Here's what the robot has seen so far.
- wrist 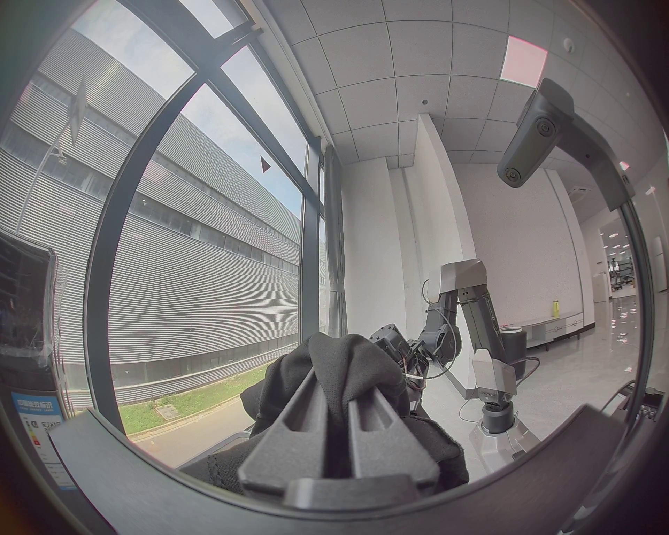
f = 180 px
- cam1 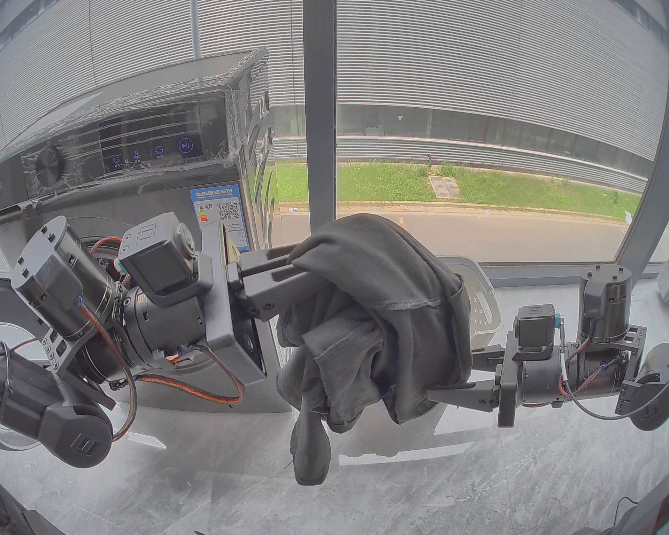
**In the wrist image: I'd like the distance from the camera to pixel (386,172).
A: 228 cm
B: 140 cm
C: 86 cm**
A: 228 cm

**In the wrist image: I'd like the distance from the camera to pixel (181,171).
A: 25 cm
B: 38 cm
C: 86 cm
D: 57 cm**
D: 57 cm

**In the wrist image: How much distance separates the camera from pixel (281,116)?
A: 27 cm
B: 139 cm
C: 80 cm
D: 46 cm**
B: 139 cm

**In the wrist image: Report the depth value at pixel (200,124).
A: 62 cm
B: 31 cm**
A: 62 cm

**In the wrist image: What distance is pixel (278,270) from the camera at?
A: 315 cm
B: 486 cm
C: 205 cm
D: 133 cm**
D: 133 cm

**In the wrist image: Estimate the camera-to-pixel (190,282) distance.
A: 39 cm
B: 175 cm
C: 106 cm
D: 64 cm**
D: 64 cm

